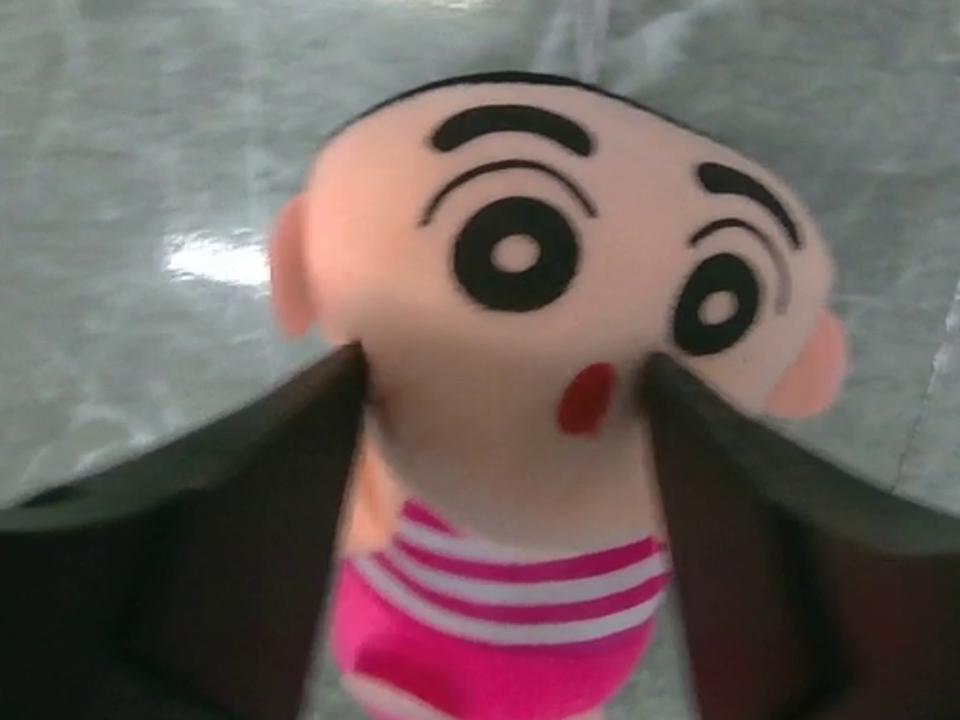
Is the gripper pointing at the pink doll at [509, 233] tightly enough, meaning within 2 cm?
No
